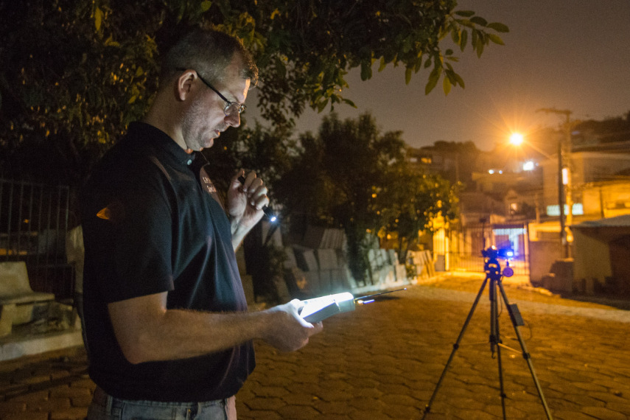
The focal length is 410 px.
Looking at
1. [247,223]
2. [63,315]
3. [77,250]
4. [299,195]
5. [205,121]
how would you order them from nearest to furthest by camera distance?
[205,121] < [247,223] < [77,250] < [63,315] < [299,195]

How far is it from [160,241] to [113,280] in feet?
0.51

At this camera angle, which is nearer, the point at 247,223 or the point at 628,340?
the point at 247,223

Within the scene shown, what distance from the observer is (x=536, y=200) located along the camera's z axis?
39.9 meters

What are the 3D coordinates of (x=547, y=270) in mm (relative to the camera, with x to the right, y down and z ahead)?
(9345, 2440, 16547)

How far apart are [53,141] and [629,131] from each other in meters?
54.1

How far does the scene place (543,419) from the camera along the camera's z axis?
13.5ft

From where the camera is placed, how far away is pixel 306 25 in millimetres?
4363

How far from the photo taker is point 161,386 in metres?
1.29

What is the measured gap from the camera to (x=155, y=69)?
554 cm

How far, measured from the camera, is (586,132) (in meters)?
48.6

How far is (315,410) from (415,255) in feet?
53.0

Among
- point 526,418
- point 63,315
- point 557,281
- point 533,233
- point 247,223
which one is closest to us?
point 247,223

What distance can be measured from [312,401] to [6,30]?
700cm

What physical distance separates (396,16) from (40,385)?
18.3 feet

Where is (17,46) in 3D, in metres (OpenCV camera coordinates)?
(-4.25, -2.33, 5.88)

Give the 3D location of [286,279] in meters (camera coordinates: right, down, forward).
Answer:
(-0.83, 2.01, 11.88)

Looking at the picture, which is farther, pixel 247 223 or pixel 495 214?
pixel 495 214

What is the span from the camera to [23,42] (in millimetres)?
5820

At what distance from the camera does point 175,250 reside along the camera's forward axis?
1267 millimetres

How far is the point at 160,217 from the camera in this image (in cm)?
118

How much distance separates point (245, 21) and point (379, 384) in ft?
14.8

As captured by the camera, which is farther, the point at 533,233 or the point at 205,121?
the point at 533,233
